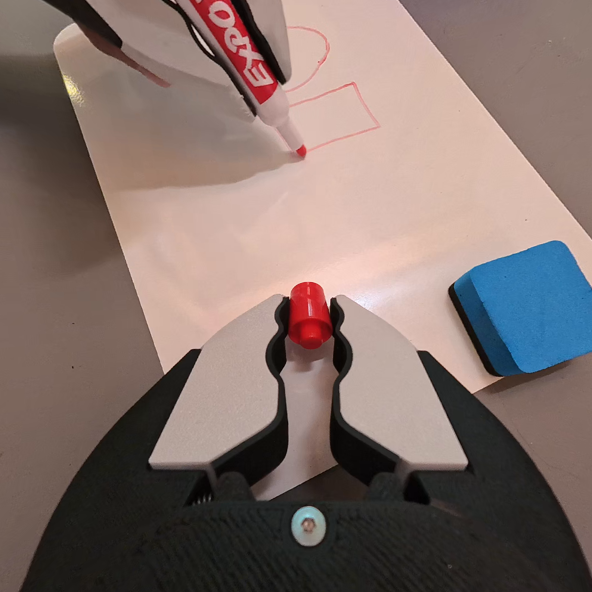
camera-to-thin red square seen at <338, 117> distance	19.4 cm
depth order the grey table seen at <571, 94> vs the red marker cap seen at <308, 321> - farther	the grey table
further back: the red-and-white marker seen at <222, 31> or the whiteboard seen at <377, 210>	the whiteboard
